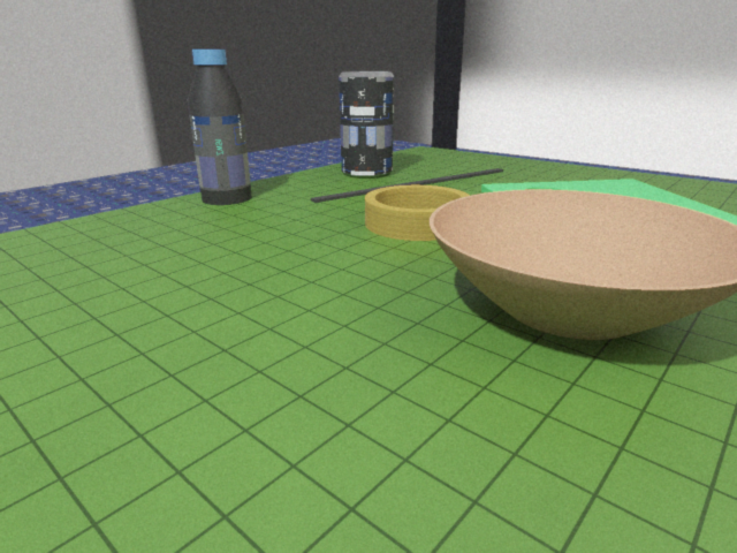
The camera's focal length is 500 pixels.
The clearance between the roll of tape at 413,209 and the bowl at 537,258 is 5.8 centimetres.
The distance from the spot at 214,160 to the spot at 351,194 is 14.3 centimetres.
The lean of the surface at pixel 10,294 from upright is 90 degrees.
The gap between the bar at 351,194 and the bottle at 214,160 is 6.5 centimetres.
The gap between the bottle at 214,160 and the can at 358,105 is 13.5 centimetres.
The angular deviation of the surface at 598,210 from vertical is 35 degrees.
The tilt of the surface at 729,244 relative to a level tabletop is 57 degrees.
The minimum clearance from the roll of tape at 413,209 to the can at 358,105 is 14.1 centimetres.
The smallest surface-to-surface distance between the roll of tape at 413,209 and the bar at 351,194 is 6.8 centimetres.
